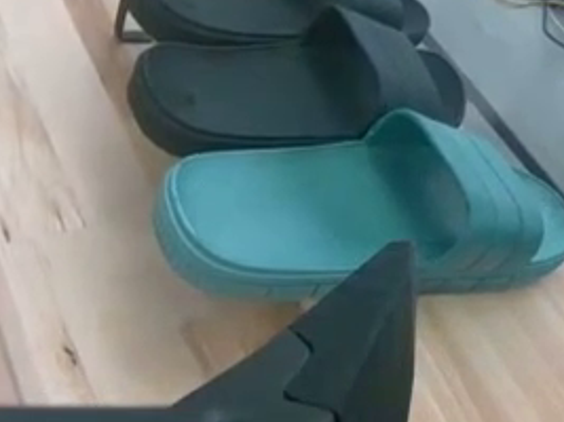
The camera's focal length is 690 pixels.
[request] Who is nearer to the camera, point (241, 266) or point (410, 60)?
[reply] point (241, 266)
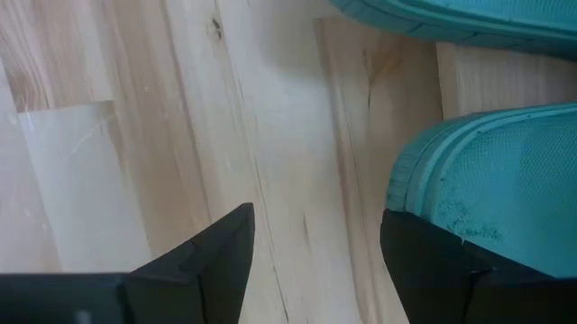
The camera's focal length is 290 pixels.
[request] Who is nearer to the camera, point (248, 134) or point (555, 116)?
[reply] point (555, 116)
